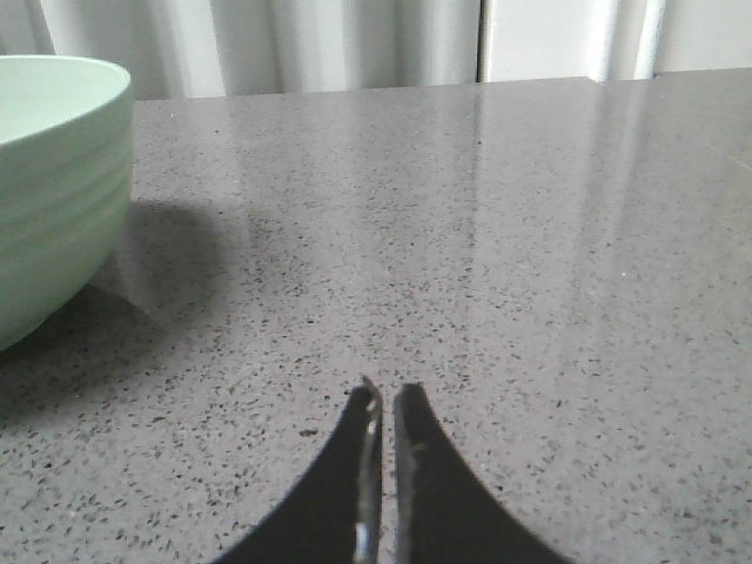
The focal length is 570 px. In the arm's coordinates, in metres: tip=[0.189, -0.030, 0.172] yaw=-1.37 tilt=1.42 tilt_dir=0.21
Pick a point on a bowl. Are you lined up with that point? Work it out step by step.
Bowl: pixel (66, 106)
Spot straight below the gripper: below the picture
Offset right in the picture: about -0.155 m
Offset up in the picture: about 0.214 m
Picture right, in the arm's axes = (cos(yaw), sin(yaw)) = (cos(-1.37), sin(-1.37)) = (0.199, -0.980)
Picture up, in the arm's axes = (-sin(yaw), cos(yaw)) = (0.980, 0.199)
Move = offset right * picture right + offset up * picture up = -0.155 * (0.199, -0.980) + 0.214 * (0.980, 0.199) = (0.179, 0.194) m
Target = tip + move = (0.189, -0.030) + (0.179, 0.194) = (0.368, 0.164) m
Distance to move = sqrt(0.179^2 + 0.194^2) = 0.264 m
Lined up (within 0.02 m)? 0.264 >= 0.02, so no
